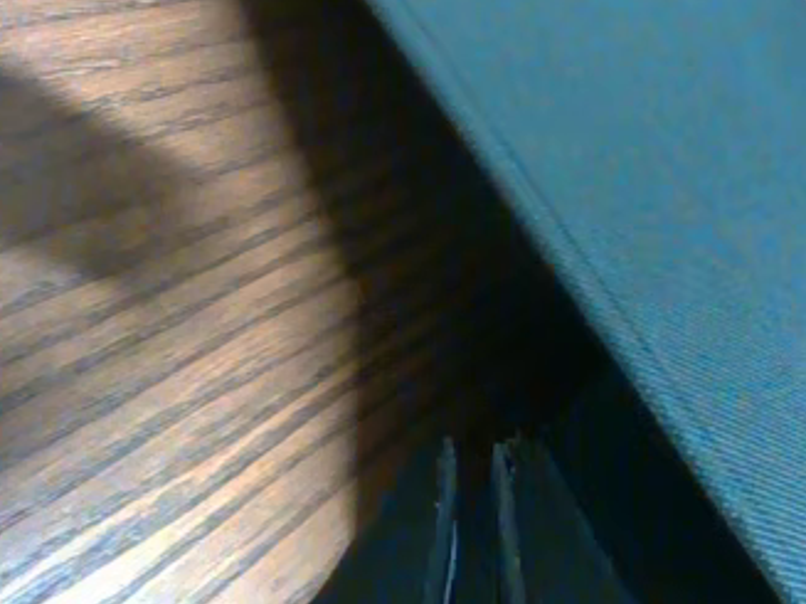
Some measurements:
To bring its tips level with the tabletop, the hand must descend 4.7 cm.
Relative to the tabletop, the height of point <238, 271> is 0.0 cm.
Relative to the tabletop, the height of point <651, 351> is 5.9 cm.
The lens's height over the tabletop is 10.6 cm.
